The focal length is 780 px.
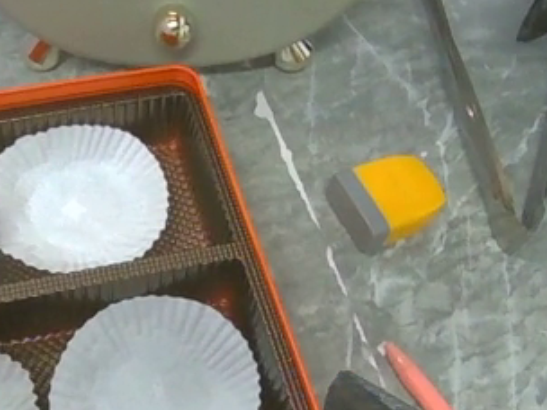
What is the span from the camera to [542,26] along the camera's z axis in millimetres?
484

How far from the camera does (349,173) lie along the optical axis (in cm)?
43.8

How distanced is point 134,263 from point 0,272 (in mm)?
73

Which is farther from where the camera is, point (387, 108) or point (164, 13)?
point (387, 108)

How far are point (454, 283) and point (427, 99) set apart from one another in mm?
129

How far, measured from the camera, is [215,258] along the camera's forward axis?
0.36 m

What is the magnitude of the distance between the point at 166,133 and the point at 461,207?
6.73 inches

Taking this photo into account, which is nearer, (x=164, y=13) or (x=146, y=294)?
(x=146, y=294)

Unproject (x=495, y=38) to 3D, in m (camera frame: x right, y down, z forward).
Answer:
(0.138, -0.105, 0.548)

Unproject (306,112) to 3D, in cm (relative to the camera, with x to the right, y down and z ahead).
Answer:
(1.7, -5.4, 48.6)

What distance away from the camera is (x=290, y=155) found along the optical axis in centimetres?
46.5

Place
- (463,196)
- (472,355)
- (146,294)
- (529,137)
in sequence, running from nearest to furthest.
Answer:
(146,294)
(472,355)
(463,196)
(529,137)

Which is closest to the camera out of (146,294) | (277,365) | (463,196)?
(277,365)

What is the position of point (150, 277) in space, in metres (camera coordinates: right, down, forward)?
(-0.058, 0.034, 0.356)

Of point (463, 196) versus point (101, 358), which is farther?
point (463, 196)

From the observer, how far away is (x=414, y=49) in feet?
1.74

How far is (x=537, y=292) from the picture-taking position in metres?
0.44

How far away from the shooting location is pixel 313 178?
1.502 feet

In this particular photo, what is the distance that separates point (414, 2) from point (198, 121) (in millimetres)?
217

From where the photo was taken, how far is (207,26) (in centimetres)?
43.9

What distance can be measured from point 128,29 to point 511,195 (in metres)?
0.23

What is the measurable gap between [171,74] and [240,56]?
65 millimetres

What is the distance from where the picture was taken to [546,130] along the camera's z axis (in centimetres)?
50.5
